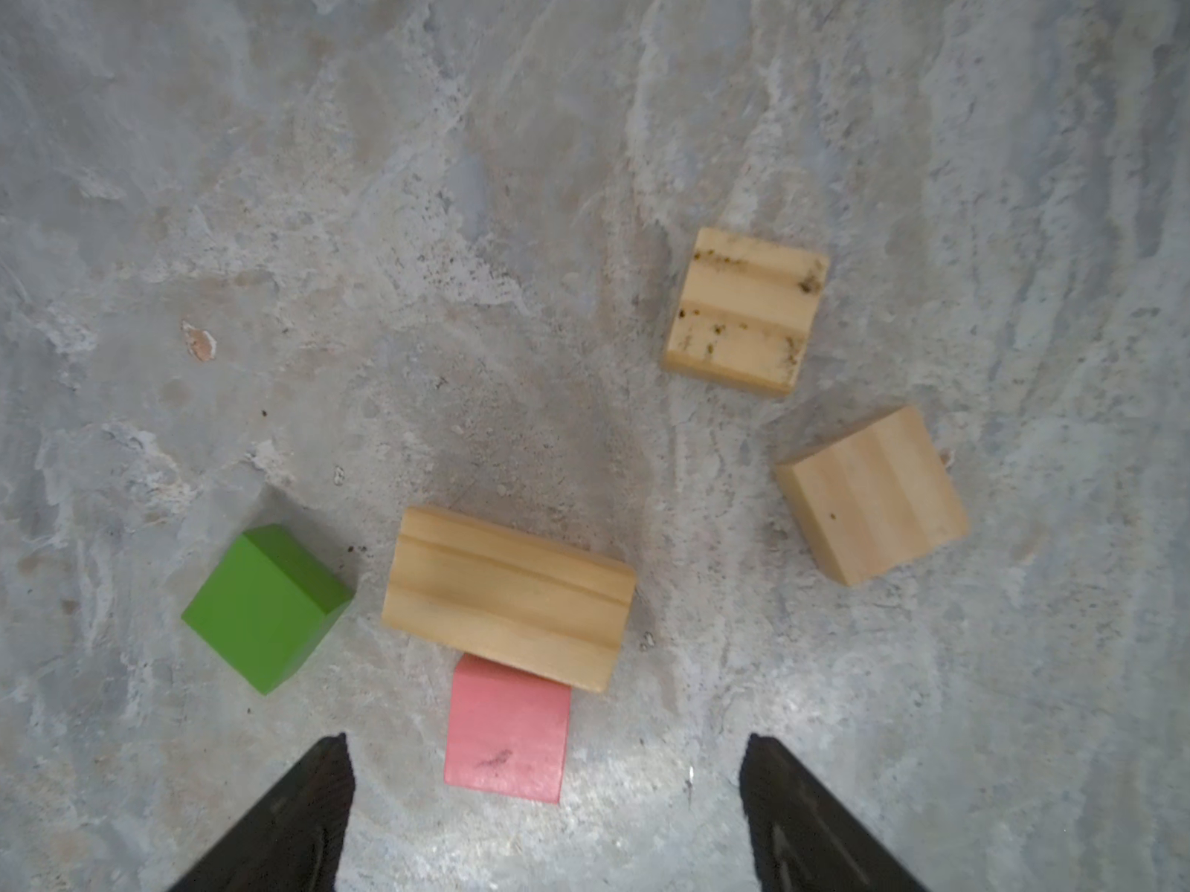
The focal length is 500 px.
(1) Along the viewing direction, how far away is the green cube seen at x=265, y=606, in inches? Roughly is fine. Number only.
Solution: 5
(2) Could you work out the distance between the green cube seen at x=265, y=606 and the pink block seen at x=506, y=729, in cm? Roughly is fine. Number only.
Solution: 7
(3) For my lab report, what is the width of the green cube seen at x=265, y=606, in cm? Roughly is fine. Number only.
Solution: 3
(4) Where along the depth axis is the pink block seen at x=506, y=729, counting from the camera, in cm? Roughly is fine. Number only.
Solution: 13
